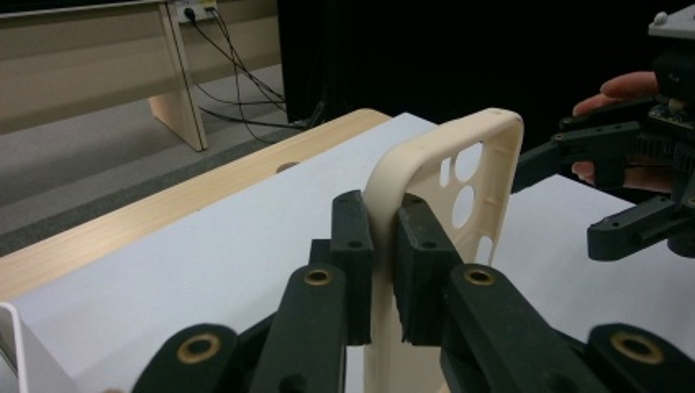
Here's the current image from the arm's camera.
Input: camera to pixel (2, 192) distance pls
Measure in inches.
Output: 59.8 in
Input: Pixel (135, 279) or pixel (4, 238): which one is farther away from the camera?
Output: pixel (4, 238)
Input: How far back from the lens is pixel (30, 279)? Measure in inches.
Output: 14.6 in
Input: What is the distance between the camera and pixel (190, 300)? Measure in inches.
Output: 12.9 in
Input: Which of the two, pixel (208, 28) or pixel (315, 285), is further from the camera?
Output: pixel (208, 28)
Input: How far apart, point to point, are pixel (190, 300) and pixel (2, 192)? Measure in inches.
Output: 70.7 in
